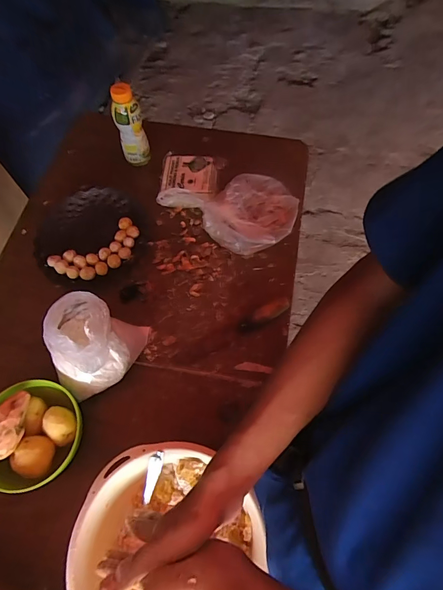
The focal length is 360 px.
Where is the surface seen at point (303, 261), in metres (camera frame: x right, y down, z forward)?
(0.368, -0.149, 1.634)

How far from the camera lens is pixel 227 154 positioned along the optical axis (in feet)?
3.026

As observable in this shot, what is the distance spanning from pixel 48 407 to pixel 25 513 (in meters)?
0.168

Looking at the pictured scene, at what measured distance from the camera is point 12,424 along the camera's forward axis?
0.514m

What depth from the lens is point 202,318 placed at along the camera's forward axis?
695mm

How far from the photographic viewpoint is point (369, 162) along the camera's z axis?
1.937m

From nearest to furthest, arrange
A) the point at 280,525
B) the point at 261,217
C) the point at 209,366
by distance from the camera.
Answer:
the point at 280,525 → the point at 209,366 → the point at 261,217

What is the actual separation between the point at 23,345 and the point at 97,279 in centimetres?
18.2

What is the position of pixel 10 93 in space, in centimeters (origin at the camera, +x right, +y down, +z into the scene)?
(-77.7, -74.4, 134.2)

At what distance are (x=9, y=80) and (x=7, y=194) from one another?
40.5 centimetres

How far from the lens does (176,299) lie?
27.89 inches

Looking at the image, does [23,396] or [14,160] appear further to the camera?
[14,160]

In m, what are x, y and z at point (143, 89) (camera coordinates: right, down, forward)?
(-0.454, -1.203, 2.122)

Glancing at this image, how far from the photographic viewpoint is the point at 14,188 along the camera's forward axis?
143.3 centimetres

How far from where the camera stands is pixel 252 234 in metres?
0.730

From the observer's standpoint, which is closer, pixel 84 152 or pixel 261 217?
pixel 261 217

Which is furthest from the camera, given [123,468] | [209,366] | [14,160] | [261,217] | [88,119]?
[14,160]

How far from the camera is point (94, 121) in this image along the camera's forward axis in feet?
2.950

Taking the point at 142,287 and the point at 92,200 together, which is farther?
the point at 92,200

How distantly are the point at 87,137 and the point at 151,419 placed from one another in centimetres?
68.6

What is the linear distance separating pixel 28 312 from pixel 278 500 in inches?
22.35

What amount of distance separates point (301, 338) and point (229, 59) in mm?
2471

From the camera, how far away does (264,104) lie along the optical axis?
2136 mm
